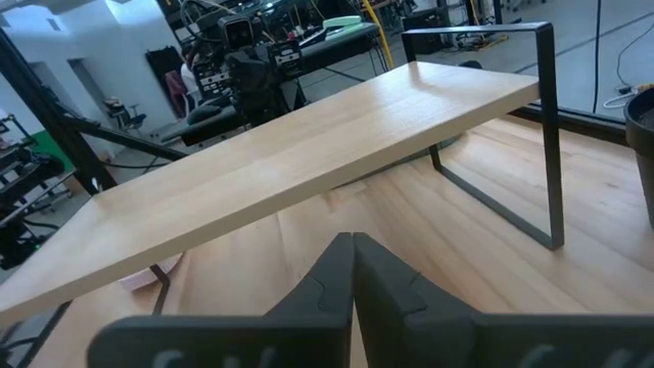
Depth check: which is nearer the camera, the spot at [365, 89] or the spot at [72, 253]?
spot at [72, 253]
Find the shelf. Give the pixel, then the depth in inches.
[287, 153], 10.2 inches
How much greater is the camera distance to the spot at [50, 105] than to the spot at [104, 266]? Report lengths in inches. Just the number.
16.0
